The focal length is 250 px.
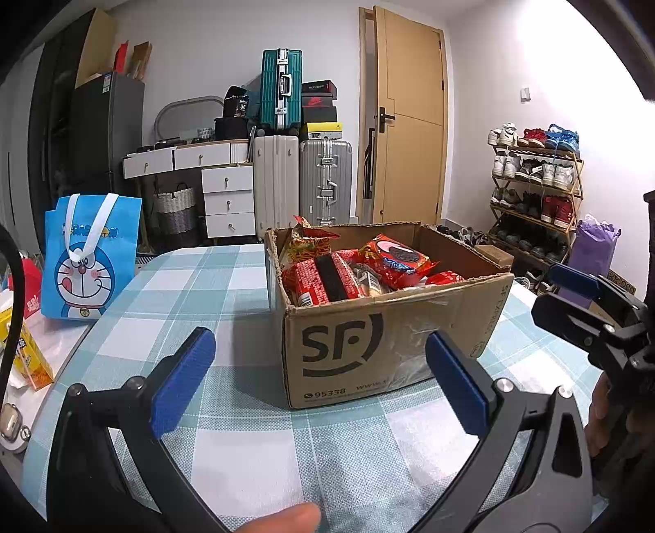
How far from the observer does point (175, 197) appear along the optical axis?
1.583 m

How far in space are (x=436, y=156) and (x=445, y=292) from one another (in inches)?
101.22

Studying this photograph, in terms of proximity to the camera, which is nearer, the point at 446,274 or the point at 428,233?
the point at 446,274

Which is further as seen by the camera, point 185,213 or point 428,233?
point 185,213

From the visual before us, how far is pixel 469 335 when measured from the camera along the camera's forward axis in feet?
0.671

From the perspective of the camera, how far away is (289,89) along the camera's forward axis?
4.859ft

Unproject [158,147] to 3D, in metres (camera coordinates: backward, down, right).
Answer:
(-1.469, -0.822, -1.205)

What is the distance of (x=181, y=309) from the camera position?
1.055 ft

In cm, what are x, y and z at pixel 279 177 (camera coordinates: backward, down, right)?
(-168.0, -55.5, -27.7)

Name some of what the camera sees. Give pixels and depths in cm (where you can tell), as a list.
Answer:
- yellow carton (29, 353)
- shoe rack (536, 193)
- blue Doraemon bag (88, 263)
- checked tablecloth (254, 431): 16.8 cm
- open cardboard SF box (381, 340): 17.2 cm

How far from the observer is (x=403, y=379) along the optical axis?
20.2 centimetres

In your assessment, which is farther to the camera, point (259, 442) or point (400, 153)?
point (400, 153)

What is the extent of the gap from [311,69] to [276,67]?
53.6 centimetres

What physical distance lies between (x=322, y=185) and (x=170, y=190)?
54.72 inches

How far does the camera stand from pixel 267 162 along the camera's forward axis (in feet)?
5.345

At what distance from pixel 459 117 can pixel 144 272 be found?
2.825 meters

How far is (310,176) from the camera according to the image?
5.600 ft

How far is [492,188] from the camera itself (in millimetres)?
1786
